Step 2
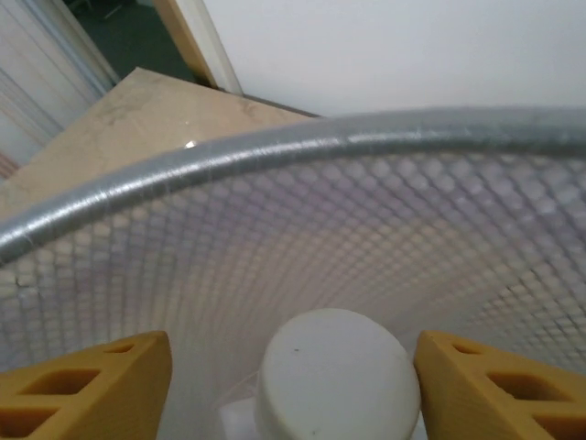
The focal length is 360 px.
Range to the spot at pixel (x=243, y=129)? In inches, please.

20.3 inches

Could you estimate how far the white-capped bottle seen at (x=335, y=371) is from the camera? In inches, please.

3.3 inches

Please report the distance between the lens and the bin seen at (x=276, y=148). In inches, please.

2.4 inches

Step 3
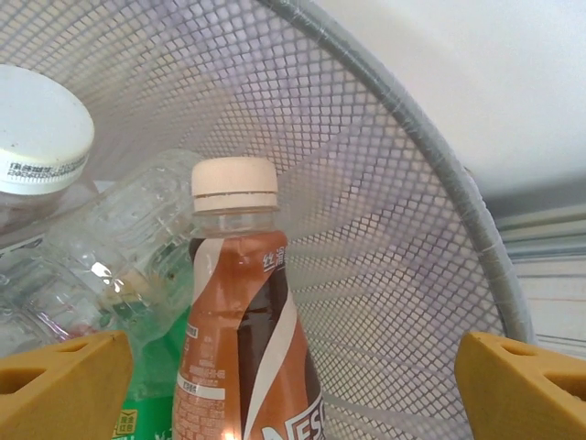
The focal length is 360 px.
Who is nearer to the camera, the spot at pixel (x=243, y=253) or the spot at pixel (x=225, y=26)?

the spot at pixel (x=225, y=26)

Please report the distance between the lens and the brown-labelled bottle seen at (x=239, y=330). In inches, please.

4.6 inches

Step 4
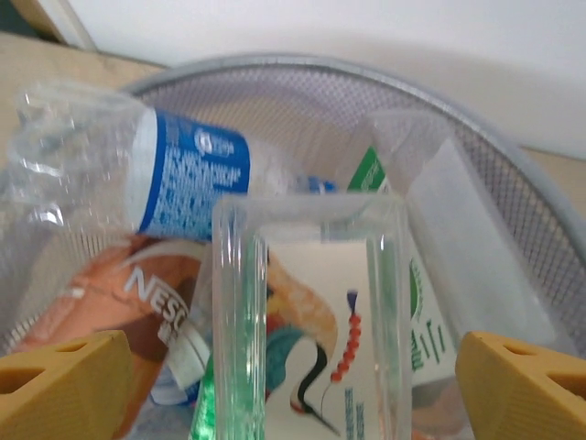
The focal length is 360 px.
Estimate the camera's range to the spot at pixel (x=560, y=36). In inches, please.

14.2 inches

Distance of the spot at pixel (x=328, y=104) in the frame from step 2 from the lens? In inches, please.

19.2 inches

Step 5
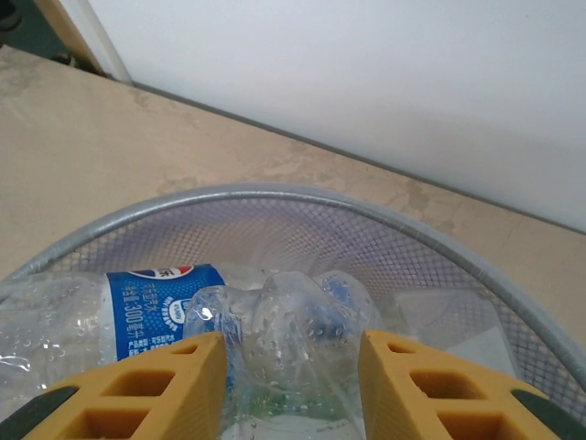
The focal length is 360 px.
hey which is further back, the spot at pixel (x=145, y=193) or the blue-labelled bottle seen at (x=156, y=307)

the spot at pixel (x=145, y=193)

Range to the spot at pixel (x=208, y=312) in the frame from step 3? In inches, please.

4.8 inches

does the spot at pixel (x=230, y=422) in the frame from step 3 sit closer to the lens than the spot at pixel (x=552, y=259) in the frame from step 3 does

yes

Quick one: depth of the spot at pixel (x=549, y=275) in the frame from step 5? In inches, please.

16.3 inches

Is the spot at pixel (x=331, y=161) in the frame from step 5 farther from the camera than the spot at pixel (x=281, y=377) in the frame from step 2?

yes

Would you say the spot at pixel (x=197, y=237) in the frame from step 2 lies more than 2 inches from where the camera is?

yes

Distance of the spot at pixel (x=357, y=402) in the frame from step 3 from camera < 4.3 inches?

no

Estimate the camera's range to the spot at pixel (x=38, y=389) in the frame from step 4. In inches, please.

2.5 inches

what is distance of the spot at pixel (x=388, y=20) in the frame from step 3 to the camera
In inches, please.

14.1 inches

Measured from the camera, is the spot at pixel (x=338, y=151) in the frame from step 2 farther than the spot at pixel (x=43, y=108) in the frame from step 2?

no

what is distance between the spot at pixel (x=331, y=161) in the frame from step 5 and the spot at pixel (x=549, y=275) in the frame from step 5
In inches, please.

11.7 inches

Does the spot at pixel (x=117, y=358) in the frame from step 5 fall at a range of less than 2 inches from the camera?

no

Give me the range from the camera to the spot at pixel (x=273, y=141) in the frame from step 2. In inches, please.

2.5 inches

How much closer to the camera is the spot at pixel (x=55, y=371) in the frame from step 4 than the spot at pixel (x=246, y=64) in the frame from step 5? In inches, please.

15.7 inches

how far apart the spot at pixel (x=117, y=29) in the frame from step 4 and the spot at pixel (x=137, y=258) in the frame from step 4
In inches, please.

21.9 inches

